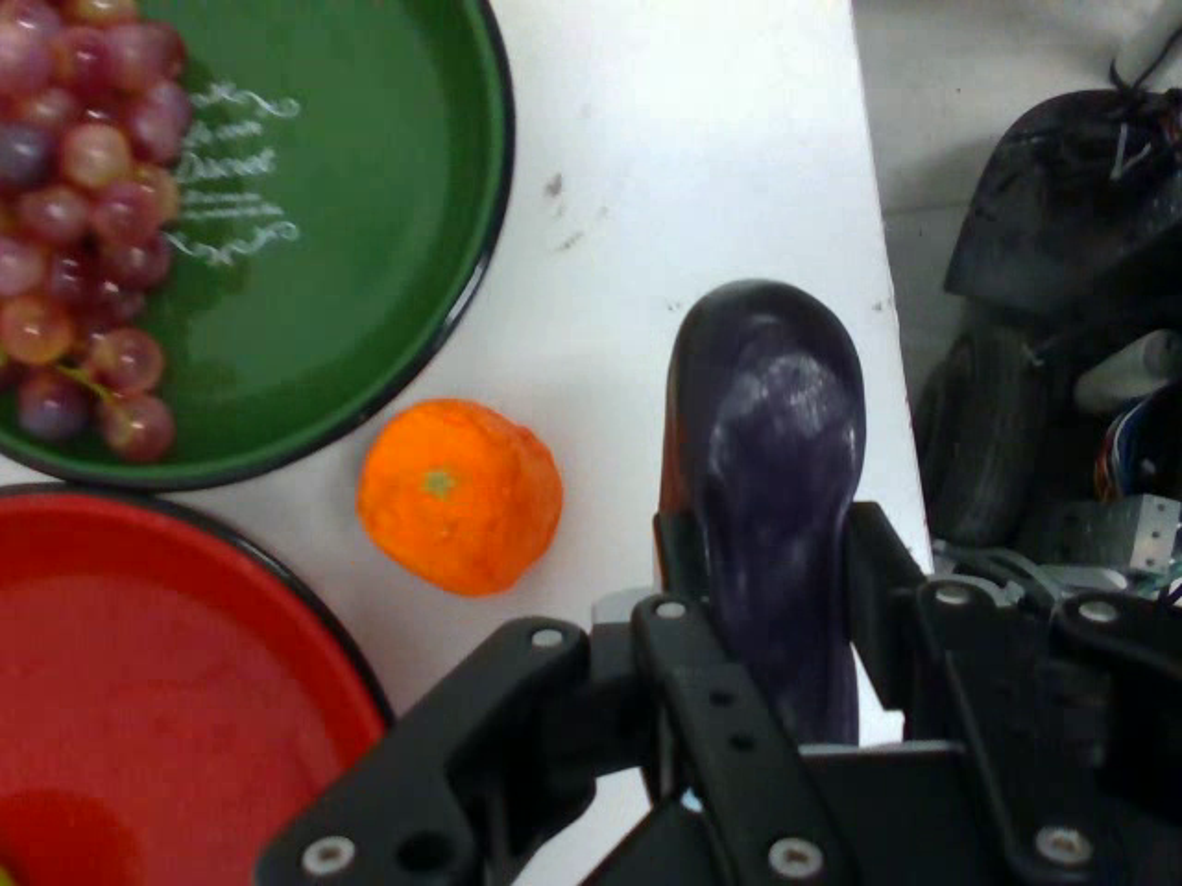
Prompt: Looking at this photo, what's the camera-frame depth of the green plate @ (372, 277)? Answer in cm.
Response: 37.5

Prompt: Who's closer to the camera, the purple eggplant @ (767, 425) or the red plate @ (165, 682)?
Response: purple eggplant

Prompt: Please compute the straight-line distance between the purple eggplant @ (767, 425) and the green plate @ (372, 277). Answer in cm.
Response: 21.7

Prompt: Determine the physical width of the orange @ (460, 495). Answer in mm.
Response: 64

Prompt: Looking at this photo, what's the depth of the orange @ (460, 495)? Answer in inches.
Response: 12.5

